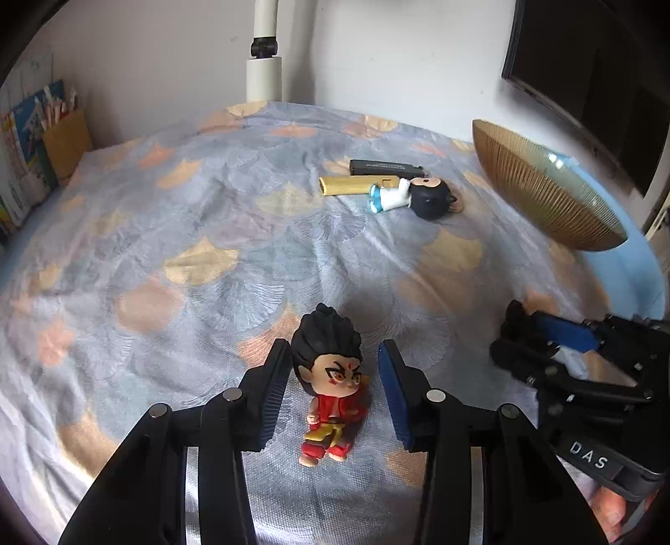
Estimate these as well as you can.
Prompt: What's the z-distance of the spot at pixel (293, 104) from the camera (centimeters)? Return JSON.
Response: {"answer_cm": 27.8}

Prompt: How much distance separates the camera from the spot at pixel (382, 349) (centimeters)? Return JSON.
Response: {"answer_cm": 10.8}

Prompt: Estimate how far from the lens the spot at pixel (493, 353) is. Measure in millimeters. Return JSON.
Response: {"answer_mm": 131}

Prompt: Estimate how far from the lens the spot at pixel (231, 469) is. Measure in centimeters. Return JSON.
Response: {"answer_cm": 4.6}

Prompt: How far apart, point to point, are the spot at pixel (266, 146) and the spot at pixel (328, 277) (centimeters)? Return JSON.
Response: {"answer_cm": 18.3}

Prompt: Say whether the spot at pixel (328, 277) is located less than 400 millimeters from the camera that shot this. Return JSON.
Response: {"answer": true}

